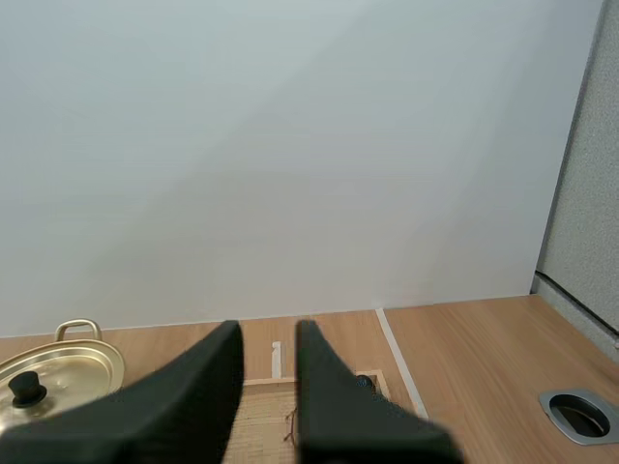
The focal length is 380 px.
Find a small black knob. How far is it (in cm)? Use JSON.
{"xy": [29, 391], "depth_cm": 35.7}
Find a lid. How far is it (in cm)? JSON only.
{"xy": [59, 376], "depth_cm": 39.9}
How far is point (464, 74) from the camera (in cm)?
46.1
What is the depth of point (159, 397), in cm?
6.7
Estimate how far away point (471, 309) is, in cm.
59.1
